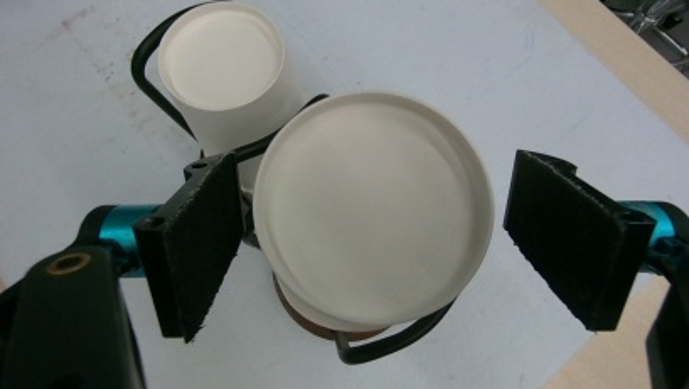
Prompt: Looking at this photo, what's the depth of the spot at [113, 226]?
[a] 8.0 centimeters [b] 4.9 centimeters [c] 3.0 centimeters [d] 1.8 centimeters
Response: [a]

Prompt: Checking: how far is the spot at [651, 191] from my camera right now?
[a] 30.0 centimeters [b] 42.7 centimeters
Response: [a]

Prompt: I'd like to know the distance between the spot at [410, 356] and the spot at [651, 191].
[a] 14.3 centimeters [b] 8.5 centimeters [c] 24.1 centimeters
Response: [c]

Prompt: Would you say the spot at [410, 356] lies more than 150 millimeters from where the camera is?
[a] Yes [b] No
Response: [a]

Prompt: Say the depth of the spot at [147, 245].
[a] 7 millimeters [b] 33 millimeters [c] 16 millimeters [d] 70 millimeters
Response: [d]

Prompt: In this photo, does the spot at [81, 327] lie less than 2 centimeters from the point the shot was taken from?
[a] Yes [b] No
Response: [b]

